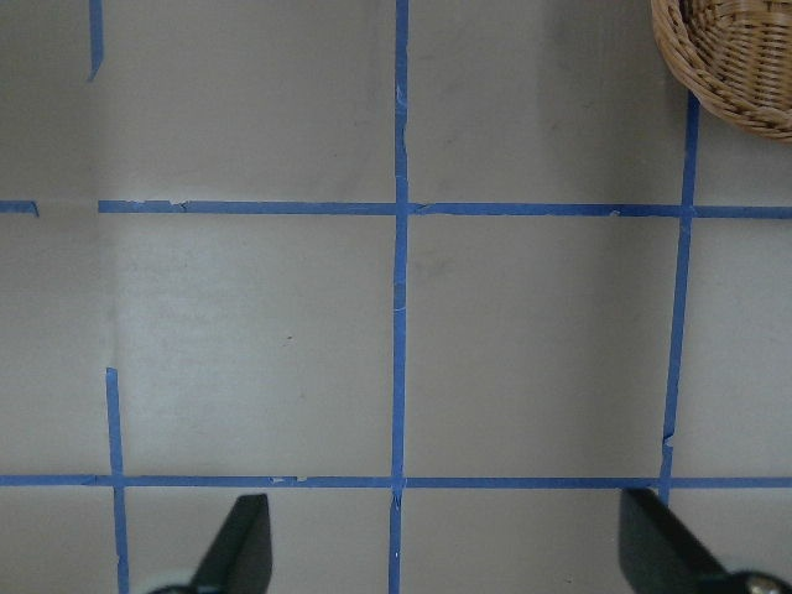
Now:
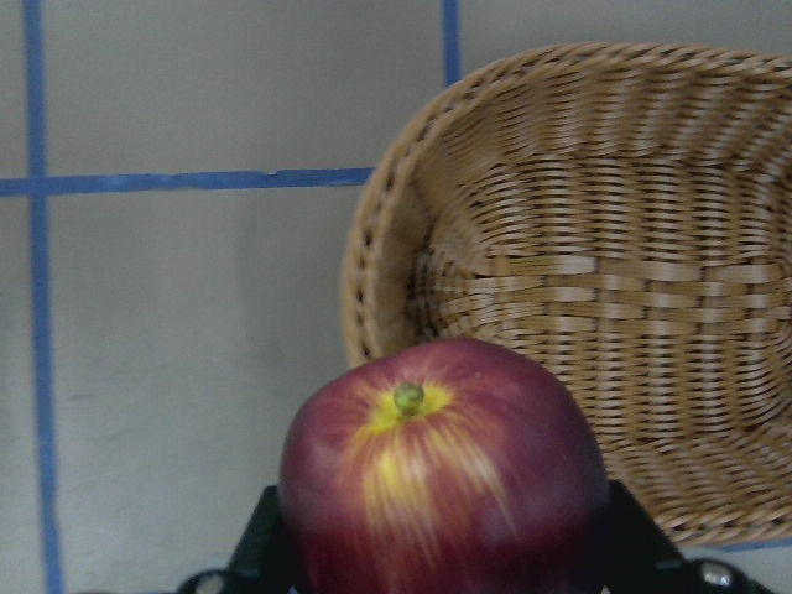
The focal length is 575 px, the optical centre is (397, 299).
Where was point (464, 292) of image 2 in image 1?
out of view
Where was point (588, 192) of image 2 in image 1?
out of view
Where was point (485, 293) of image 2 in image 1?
out of view
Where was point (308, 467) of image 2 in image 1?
moved
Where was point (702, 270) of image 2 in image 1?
out of view
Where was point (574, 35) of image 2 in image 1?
out of view
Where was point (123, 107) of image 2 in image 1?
out of view
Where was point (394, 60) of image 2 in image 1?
out of view
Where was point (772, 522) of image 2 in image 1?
out of view
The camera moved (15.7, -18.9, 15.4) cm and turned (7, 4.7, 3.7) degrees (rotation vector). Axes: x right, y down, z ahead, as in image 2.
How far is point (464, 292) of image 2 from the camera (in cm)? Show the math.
In image 1: out of view, so can't triangulate
Depth by eye ≈ 32.4 cm
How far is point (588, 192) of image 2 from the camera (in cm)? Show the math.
In image 1: out of view, so can't triangulate
Depth by eye ≈ 33.1 cm
